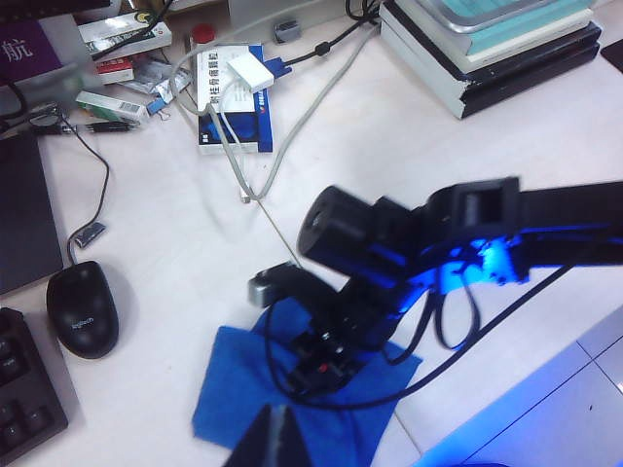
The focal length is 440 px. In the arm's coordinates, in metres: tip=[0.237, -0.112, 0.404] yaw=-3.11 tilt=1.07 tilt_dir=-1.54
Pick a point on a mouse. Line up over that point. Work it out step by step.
Mouse: pixel (83, 309)
Spot straight below the gripper: below the image
Gap right in the image ≈ -0.232 m
Gap up in the image ≈ 0.153 m
Image right, in the arm's axes = (cos(yaw), sin(yaw)) = (cos(-3.11), sin(-3.11)) = (-1.000, -0.032)
Image up, in the arm's axes = (-sin(yaw), cos(yaw)) = (0.032, -1.000)
Move = gap right × image right + gap up × image up = -0.232 × (-1.000, -0.032) + 0.153 × (0.032, -1.000) = (0.237, -0.146) m
Goal = tip + move = (0.237, -0.112) + (0.237, -0.146) = (0.474, -0.258) m
Distance to move = √(0.237² + (-0.146)²) = 0.278 m
Lined up already (within 0.02 m)? 0.278 ≥ 0.02, so no
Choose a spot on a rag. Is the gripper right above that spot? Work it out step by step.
Rag: pixel (244, 390)
Spot straight below the gripper: below the image
Gap right in the image ≈ -0.062 m
Gap up in the image ≈ 0.082 m
Image right, in the arm's axes = (cos(yaw), sin(yaw)) = (cos(-3.11), sin(-3.11)) = (-1.000, -0.032)
Image up, in the arm's axes = (-sin(yaw), cos(yaw)) = (0.032, -1.000)
Move = gap right × image right + gap up × image up = -0.062 × (-1.000, -0.032) + 0.082 × (0.032, -1.000) = (0.065, -0.080) m
Goal = tip + move = (0.237, -0.112) + (0.065, -0.080) = (0.302, -0.192) m
Distance to move = √(0.065² + (-0.080)²) = 0.103 m
Lined up (within 0.02 m)? 0.103 ≥ 0.02, so no
